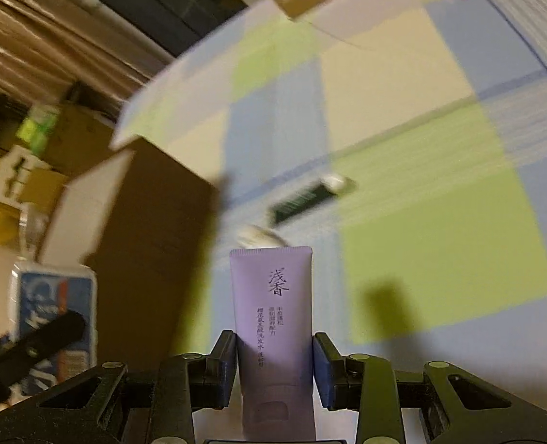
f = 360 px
**Question:** need distance pixel (x=303, y=20) to pixel (x=408, y=54)
(in inches) Reply in plain English.
**Answer:** Estimated: 8.6 inches.

**Question:** In this picture, how far from the camera is pixel (x=303, y=20), in inches? Reply in plain English.
**Answer:** Pixel (x=303, y=20) sits about 18.8 inches away.

**Question:** Let me know the depth of pixel (x=61, y=14). (in inches) Reply in plain English.
**Answer:** Depth: 49.8 inches.

**Question:** Less than 4 inches between the lens and pixel (x=410, y=275)?
**Answer:** No.

